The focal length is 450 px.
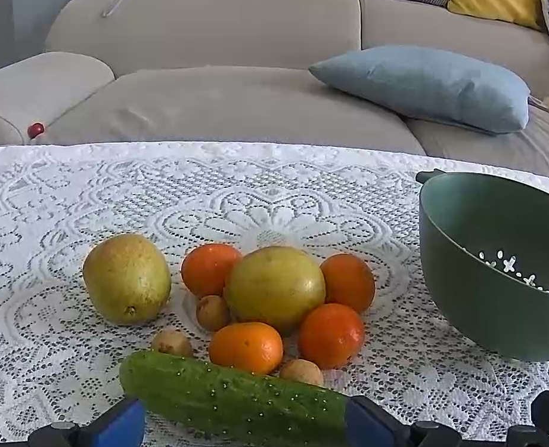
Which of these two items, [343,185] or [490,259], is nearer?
[490,259]

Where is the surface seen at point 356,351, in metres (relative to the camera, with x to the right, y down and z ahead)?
(0.053, 0.080, 0.272)

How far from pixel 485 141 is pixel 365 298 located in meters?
0.622

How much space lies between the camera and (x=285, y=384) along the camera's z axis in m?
0.224

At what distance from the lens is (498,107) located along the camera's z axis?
2.452ft

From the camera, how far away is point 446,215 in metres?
0.384

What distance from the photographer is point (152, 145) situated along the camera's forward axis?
25.19 inches

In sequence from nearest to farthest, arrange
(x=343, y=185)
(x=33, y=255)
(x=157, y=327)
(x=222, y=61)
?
1. (x=157, y=327)
2. (x=33, y=255)
3. (x=343, y=185)
4. (x=222, y=61)

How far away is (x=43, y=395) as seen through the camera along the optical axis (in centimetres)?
24.2

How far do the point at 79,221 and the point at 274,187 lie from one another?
22.2cm

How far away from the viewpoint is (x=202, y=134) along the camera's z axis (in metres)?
0.696

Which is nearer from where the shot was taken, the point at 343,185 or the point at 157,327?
the point at 157,327

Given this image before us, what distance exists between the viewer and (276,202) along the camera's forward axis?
1.592ft

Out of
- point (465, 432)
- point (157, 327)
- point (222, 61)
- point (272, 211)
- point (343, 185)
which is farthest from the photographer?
point (222, 61)

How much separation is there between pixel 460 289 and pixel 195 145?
18.25 inches

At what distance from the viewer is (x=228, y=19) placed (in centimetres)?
124.8

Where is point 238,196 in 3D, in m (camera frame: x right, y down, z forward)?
(-0.040, -0.031, 0.496)

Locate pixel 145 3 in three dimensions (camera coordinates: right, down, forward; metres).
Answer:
(-0.380, -0.702, 1.230)

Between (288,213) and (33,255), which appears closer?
(33,255)

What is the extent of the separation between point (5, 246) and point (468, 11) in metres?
1.455

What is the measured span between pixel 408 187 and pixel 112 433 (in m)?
0.507

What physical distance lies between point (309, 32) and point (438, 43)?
409 mm

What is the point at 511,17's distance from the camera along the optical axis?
1263 mm
